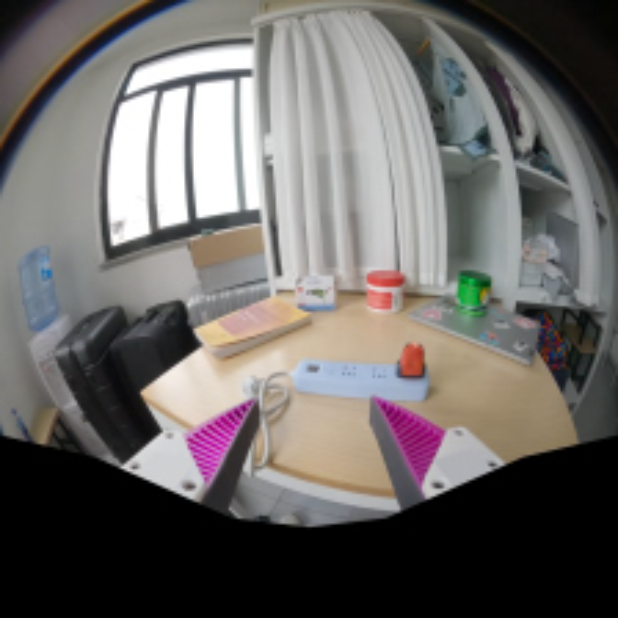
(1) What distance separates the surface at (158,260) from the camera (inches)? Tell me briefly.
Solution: 41.0 in from the camera.
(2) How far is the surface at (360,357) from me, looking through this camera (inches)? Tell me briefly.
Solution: That's 16.3 in.
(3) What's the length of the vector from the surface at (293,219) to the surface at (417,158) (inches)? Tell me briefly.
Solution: It's about 15.1 in.
